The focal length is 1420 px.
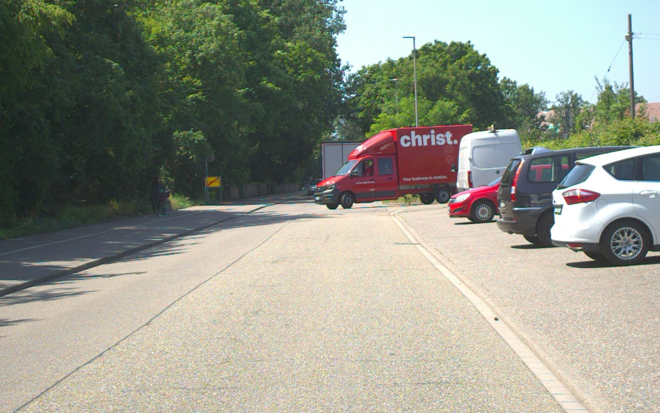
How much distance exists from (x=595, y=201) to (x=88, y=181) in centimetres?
3871

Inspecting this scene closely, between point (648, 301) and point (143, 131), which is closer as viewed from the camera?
point (648, 301)

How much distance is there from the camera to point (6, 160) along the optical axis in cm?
4014

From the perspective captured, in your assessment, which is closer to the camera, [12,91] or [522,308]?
[522,308]

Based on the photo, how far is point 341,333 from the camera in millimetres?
13072

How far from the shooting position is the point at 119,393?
9719 mm

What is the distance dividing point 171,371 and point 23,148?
1404 inches

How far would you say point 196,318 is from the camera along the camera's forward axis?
1485 cm

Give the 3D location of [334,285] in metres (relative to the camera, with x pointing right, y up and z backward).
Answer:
(0.06, -1.02, -18.65)

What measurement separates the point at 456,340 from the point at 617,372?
8.18 ft

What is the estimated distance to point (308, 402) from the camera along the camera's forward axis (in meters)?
9.16

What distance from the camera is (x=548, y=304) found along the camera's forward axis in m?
15.0

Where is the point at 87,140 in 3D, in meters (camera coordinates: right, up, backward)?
(-8.94, 2.43, -52.49)

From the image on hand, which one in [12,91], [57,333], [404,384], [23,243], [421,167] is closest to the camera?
[404,384]

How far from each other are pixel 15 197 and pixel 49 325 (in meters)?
26.7

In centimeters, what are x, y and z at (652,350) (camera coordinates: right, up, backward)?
(251, -111, -1104)

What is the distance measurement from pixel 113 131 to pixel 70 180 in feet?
10.8

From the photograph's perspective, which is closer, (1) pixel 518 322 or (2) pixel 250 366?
(2) pixel 250 366

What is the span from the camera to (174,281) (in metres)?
20.6

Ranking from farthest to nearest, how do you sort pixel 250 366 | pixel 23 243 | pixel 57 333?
1. pixel 23 243
2. pixel 57 333
3. pixel 250 366

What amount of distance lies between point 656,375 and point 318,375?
2.41 meters

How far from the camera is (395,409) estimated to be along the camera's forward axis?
8.99 m

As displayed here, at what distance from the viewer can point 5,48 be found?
3768cm
